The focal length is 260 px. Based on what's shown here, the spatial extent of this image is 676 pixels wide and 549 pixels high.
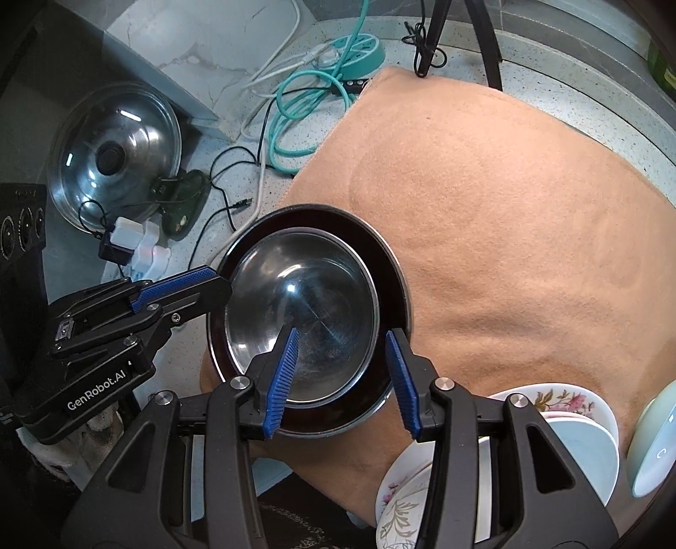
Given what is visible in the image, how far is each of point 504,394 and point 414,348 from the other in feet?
0.242

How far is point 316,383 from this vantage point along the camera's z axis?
0.145m

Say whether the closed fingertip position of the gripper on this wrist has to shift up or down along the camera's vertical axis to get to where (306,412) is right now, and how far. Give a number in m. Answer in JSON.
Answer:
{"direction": "down", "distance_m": 0.046}

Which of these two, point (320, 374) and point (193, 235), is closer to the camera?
point (320, 374)

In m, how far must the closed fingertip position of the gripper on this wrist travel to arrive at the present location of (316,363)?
0.037

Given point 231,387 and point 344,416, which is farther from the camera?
point 344,416

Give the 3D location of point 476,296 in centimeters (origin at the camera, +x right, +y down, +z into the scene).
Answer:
(9.6, 2.0, 16.4)

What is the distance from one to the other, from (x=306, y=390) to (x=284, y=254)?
8.8 cm

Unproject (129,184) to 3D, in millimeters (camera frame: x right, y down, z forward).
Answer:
(-393, -156, 354)

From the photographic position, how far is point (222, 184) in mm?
360

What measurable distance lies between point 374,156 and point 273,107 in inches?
10.20

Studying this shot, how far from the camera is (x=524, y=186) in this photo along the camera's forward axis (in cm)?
16.3

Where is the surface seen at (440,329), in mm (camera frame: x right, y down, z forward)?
(71, 43, 170)

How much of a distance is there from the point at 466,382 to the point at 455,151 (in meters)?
0.185

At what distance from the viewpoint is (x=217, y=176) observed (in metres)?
0.371

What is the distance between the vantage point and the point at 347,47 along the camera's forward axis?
28.5 centimetres

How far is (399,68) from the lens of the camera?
0.768ft

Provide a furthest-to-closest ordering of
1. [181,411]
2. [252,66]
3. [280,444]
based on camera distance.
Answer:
[252,66] → [280,444] → [181,411]

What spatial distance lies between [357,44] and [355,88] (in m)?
0.110

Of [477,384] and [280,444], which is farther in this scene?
[280,444]

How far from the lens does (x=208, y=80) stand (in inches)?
11.33

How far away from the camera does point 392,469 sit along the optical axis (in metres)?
0.136

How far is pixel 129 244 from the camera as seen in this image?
1.070ft

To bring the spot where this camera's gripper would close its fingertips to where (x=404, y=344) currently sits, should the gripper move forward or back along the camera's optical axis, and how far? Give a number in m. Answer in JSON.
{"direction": "back", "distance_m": 0.028}

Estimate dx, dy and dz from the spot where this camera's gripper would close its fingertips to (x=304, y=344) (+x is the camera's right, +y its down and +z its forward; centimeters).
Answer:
(-2.3, 1.3, 3.3)

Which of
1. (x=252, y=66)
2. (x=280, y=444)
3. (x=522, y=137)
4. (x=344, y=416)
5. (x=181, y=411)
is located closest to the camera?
(x=181, y=411)

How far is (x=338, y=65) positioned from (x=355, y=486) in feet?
1.583
